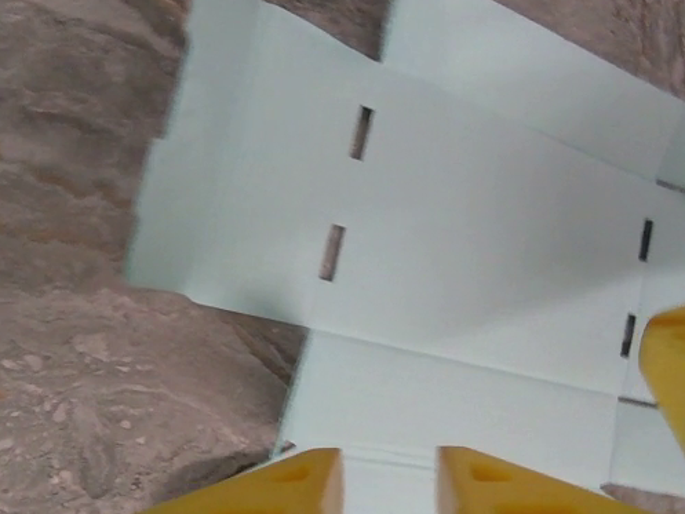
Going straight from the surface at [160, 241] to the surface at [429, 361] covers 11 cm.
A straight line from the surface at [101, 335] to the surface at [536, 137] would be 19 cm long.
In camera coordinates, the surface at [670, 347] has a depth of 15 cm.
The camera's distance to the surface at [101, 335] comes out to 17 cm.
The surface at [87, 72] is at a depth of 18 cm.
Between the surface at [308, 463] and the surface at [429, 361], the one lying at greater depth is the surface at [429, 361].
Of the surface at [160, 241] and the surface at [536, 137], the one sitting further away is the surface at [536, 137].
